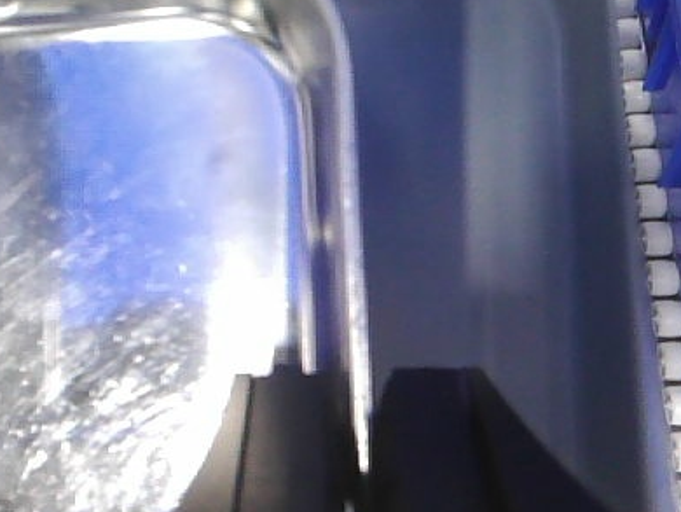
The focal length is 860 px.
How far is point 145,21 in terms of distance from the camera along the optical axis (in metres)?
0.184

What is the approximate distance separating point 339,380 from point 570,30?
0.120 m

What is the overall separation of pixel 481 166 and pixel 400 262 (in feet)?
0.098

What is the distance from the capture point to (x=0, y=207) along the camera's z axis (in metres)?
0.179

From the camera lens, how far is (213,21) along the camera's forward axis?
18.3cm

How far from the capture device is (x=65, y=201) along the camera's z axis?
7.03 inches

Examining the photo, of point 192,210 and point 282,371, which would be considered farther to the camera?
point 192,210

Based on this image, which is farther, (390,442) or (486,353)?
(486,353)

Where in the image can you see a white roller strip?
[666, 259]

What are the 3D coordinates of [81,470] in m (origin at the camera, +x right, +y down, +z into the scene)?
(-0.049, 0.041, 0.169)

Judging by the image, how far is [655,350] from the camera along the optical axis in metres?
0.178

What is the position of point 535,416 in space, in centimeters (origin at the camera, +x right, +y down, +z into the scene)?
(4.2, 3.4, 18.9)

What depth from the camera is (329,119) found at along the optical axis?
16.2 cm

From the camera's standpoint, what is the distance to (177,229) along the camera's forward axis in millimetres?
176

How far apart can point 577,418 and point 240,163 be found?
90mm

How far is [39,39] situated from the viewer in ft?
0.604

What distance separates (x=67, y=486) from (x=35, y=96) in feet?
0.260
